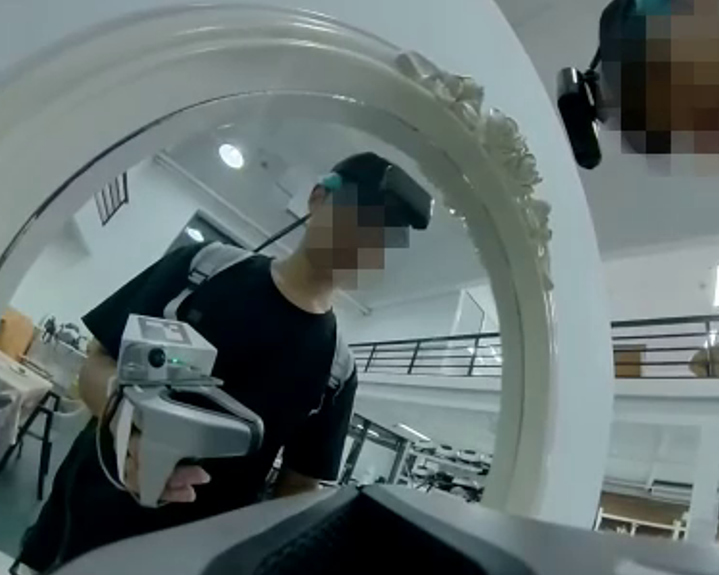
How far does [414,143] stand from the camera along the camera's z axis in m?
0.276

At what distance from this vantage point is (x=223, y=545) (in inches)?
2.03

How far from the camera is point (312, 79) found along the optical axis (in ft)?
0.571

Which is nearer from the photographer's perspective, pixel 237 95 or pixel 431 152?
pixel 237 95

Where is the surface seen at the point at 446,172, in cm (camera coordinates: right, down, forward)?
(9.3, -12.6, 30.5)

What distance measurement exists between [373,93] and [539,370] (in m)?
0.335

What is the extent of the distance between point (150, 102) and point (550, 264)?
40.6cm

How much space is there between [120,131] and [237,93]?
0.226 feet

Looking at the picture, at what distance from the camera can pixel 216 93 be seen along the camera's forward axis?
13.9 centimetres

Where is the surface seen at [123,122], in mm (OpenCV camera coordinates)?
(-106, -81, 106)

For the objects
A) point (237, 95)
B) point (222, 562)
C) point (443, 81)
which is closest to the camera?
point (222, 562)

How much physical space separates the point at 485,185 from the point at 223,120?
0.259 m

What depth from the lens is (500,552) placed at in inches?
1.88

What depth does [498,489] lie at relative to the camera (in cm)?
27.7

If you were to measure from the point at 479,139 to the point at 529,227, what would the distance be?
116 millimetres

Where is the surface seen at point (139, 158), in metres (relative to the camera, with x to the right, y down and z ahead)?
(-0.116, -0.074, 0.131)

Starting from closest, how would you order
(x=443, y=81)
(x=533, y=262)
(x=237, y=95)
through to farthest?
(x=237, y=95) < (x=443, y=81) < (x=533, y=262)

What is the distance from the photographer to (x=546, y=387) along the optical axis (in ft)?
0.986

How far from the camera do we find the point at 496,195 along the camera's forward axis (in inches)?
11.97

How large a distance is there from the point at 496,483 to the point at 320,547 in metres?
0.320

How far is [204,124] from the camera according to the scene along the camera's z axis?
0.151 m

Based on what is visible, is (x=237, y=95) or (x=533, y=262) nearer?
(x=237, y=95)

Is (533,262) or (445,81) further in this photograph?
(533,262)
